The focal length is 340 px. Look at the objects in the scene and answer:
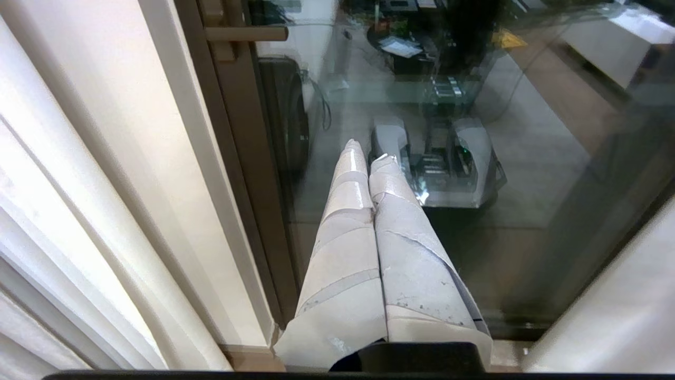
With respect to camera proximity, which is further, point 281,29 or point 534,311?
point 534,311

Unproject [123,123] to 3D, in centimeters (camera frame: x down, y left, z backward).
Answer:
(-11.8, 34.5, -54.0)

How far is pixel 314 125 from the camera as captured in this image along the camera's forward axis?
0.680 meters

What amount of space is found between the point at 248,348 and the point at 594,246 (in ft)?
3.466

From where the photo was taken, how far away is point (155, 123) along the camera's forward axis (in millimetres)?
543

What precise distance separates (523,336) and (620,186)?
0.647 metres

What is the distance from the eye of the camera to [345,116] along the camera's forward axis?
668 mm

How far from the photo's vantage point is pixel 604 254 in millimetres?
941

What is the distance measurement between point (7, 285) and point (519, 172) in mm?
1041

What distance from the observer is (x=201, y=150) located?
0.609m

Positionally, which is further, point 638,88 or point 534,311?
point 534,311

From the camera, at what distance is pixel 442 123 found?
67.7 cm

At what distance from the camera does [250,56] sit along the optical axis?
558 millimetres

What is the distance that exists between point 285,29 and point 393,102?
9.48 inches

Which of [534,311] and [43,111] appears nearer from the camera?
[43,111]

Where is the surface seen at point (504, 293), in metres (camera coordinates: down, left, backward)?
(0.302, -0.523, -1.079)

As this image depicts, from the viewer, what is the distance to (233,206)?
758 millimetres

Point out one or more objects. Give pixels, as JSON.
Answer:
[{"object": "glass", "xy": [528, 210]}]
